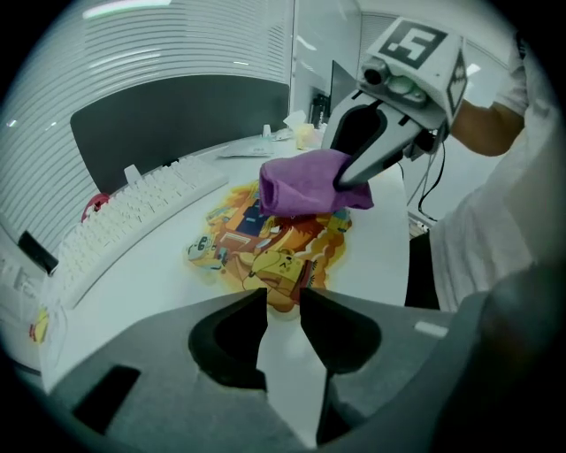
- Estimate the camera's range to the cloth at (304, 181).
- 11.7 centimeters
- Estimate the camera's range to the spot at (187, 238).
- 15.1 centimeters
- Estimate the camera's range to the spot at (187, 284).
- 11.2 centimeters
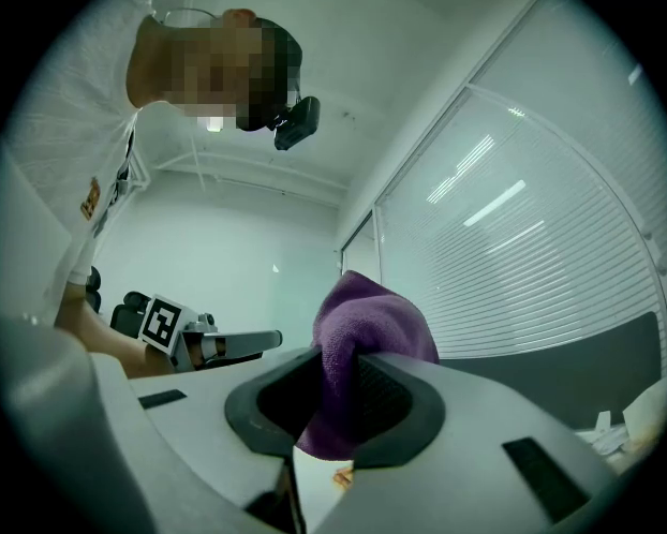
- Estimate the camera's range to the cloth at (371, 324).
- 10.3 centimeters
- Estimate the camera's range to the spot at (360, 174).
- 214.4 centimeters
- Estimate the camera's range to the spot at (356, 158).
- 231.2 centimeters
